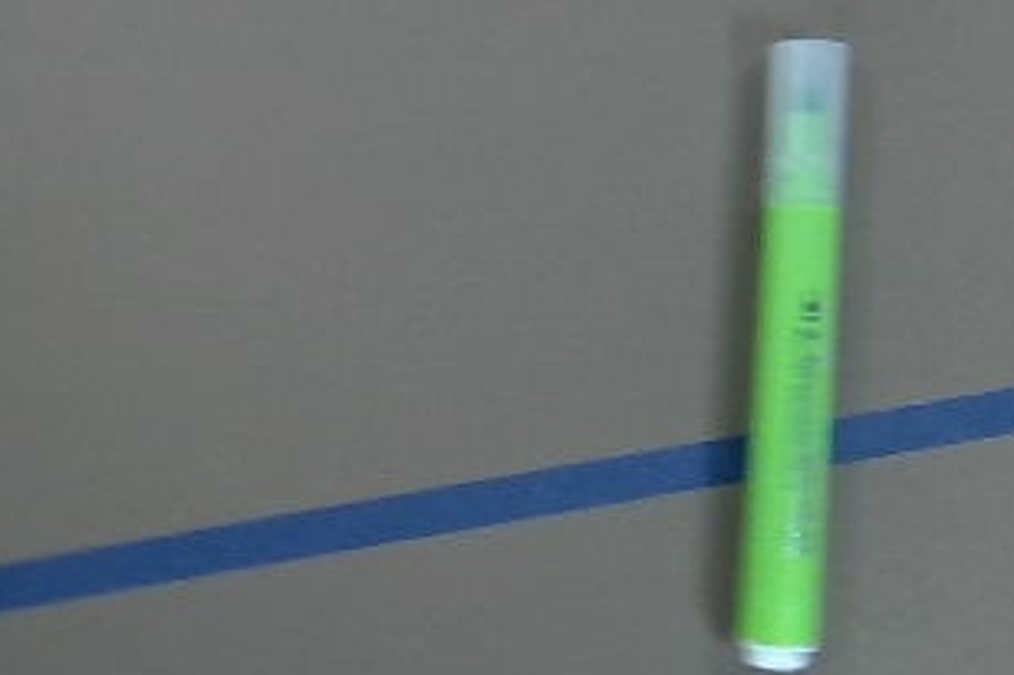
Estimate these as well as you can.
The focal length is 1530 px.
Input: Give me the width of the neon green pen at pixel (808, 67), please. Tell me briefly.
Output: To fit around the neon green pen at pixel (808, 67), the fingers should spread 1.7 centimeters.
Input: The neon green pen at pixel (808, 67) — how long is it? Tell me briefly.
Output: Judging from the image, the neon green pen at pixel (808, 67) is about 13.6 centimeters long.
